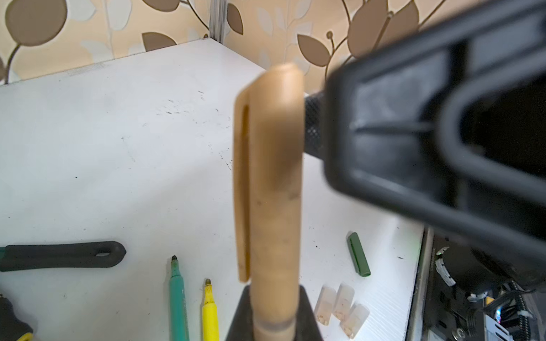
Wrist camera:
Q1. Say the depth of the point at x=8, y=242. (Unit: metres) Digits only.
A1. 0.258

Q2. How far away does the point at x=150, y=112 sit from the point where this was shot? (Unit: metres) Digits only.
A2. 0.441

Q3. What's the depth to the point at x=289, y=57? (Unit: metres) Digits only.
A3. 0.680

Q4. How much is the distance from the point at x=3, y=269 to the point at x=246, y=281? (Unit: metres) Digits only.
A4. 0.305

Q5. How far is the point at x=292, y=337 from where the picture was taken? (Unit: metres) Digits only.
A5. 0.066

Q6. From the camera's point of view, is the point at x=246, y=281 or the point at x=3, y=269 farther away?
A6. point at x=3, y=269

